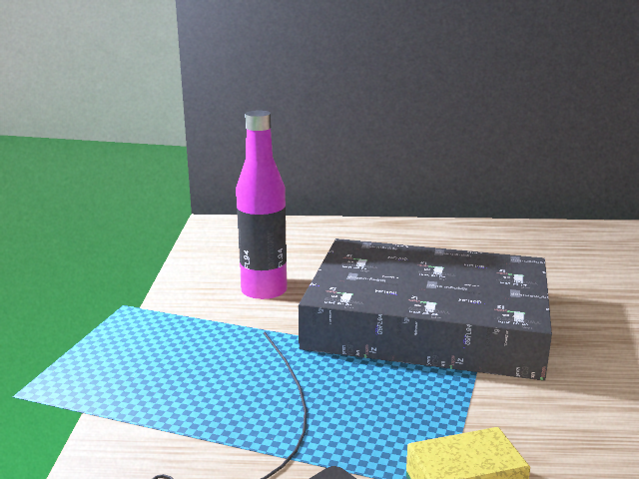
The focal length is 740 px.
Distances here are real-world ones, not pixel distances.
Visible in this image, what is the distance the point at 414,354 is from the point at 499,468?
212 mm

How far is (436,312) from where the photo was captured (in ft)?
2.573

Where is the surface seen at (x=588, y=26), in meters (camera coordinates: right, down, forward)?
(0.405, -0.321, 1.115)

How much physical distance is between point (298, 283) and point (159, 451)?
0.354 metres

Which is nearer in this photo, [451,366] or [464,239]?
[451,366]

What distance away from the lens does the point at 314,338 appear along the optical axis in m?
0.814

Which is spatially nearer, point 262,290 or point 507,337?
point 507,337

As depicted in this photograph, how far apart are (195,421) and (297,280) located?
314 millimetres

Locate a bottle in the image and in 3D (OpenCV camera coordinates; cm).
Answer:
(261,215), at (-7.0, -2.9, 89.1)

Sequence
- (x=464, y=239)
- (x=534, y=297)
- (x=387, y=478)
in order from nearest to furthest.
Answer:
(x=387, y=478) → (x=534, y=297) → (x=464, y=239)

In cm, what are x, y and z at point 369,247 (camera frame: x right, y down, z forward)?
(6.4, 1.1, 94.0)

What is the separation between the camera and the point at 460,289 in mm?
833

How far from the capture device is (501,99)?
3.818ft

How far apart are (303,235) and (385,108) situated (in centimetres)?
24.5

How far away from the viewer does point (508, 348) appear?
2.502 ft

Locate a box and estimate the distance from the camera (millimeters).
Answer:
[429, 308], 792 millimeters

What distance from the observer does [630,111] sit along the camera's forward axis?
1.163 meters

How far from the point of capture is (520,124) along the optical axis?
3.866 feet

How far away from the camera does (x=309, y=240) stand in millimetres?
1106
